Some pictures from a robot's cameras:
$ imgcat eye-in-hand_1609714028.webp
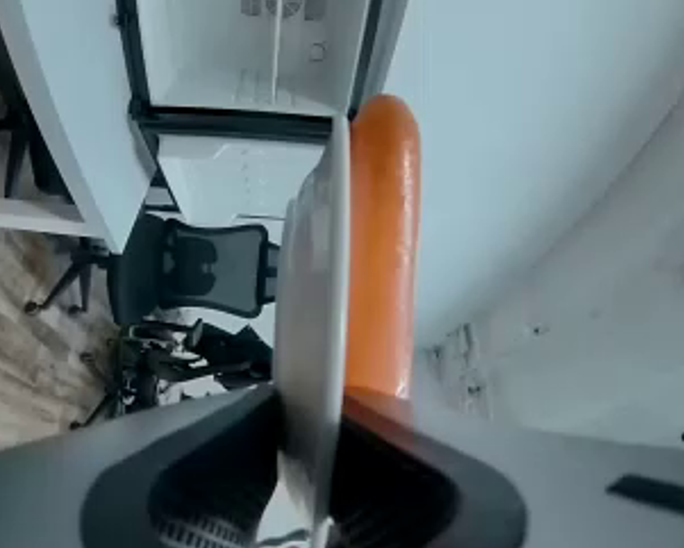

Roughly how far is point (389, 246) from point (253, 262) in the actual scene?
About 179 centimetres.

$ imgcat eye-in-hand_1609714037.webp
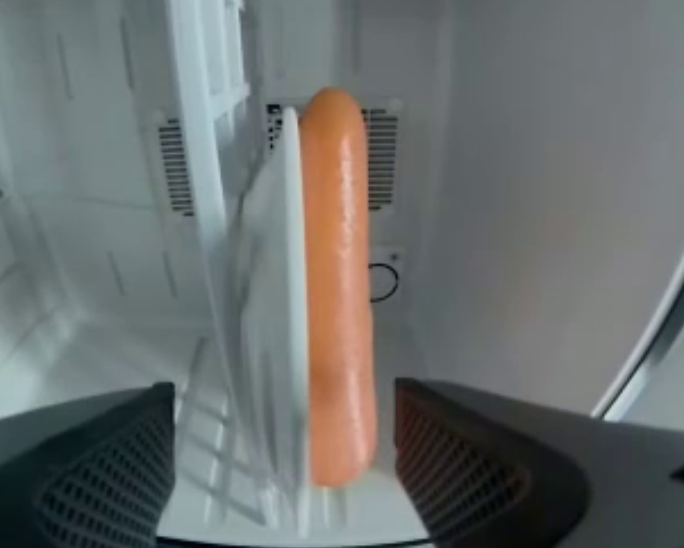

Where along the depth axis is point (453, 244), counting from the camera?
About 28 centimetres.

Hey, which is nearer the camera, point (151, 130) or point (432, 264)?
Point (151, 130).

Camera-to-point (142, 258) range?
About 30 centimetres.

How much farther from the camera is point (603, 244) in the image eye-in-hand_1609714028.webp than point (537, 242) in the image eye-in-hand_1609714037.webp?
180 centimetres.

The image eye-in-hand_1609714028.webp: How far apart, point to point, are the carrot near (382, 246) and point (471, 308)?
About 313 centimetres.

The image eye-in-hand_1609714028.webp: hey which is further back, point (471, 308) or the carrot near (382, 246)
Point (471, 308).

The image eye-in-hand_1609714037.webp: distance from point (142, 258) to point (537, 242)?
About 33 centimetres.

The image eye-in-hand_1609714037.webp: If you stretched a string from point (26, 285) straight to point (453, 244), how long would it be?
About 39 centimetres.

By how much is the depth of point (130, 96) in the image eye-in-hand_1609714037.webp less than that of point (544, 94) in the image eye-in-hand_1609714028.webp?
110 centimetres.

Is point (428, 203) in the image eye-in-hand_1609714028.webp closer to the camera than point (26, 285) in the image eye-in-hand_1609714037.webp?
No.

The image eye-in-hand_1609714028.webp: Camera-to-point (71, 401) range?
About 159 centimetres.

